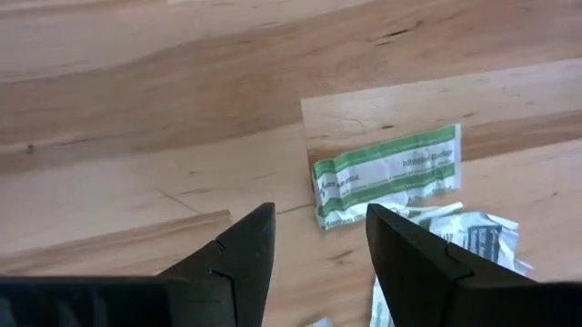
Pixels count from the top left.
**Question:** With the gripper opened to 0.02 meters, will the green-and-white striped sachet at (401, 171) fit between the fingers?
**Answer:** nope

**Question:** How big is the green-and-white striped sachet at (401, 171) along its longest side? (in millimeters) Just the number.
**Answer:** 78

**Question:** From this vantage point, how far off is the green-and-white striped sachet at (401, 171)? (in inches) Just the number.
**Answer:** 5.7

